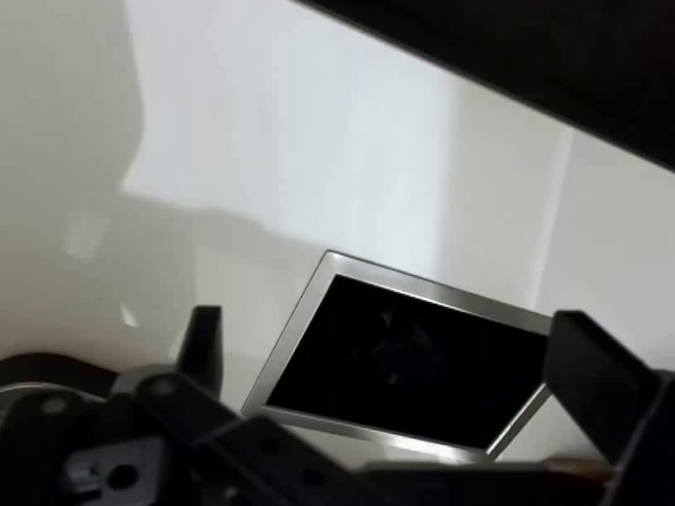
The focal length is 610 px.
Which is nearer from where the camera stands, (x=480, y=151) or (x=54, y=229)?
(x=54, y=229)

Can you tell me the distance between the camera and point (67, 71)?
1.173ft

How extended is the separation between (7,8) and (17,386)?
0.27m

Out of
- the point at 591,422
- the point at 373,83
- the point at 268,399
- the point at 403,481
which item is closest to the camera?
the point at 403,481

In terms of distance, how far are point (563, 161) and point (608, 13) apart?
0.99 m

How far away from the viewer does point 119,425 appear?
4.22 inches

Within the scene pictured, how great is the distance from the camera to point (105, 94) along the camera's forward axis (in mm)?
370

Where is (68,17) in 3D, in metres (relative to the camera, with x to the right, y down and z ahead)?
(-0.157, -0.138, 0.342)

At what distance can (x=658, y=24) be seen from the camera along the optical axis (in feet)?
4.37

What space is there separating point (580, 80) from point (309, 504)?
4.712 feet

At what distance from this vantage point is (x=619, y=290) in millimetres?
556

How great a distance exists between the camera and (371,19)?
0.40 metres

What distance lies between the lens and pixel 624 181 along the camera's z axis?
0.49m

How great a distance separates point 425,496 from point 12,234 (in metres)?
0.40

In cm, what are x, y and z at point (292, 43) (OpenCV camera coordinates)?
(-2.9, -13.1, 38.1)

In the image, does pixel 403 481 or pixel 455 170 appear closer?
pixel 403 481

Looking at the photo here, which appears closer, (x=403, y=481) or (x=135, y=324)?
(x=403, y=481)

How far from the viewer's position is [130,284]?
44.8 centimetres

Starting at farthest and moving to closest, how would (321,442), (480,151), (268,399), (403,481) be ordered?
(321,442) > (268,399) > (480,151) > (403,481)

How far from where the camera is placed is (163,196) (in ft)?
1.36

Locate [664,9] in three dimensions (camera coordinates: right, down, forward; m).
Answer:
(0.652, -0.491, 1.317)

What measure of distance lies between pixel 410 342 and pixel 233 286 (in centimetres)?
17.0

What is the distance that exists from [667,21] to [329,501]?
59.20 inches
